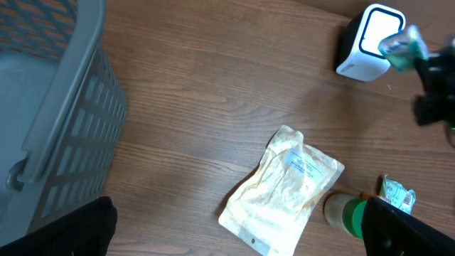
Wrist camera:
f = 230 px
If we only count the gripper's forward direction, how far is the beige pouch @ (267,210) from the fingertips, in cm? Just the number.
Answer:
23.4
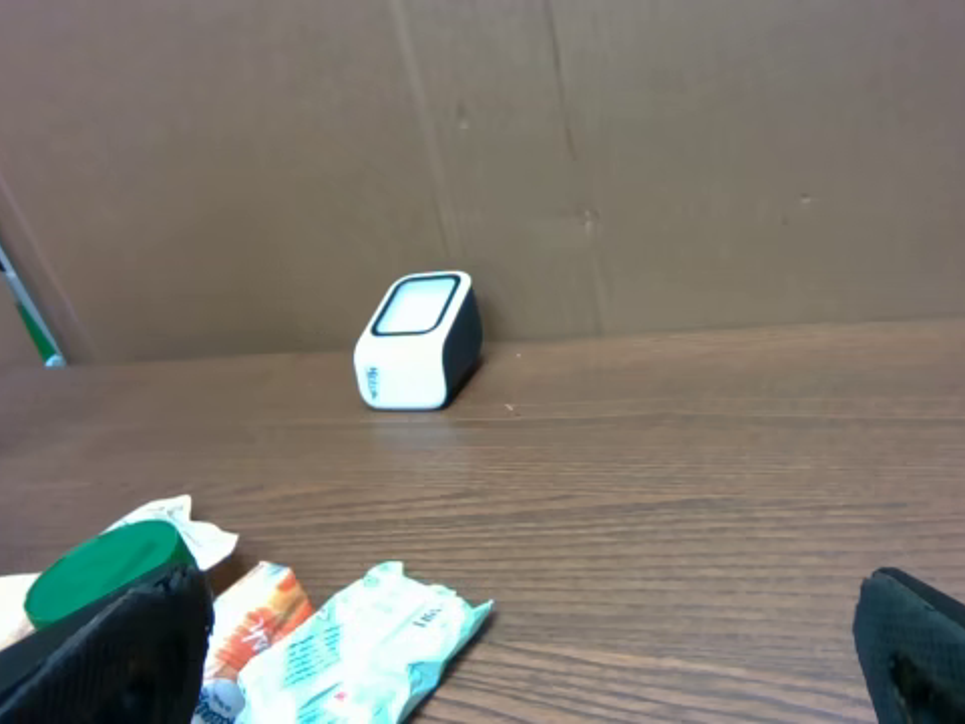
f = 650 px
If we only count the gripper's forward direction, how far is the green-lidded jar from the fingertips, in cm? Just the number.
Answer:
17.2
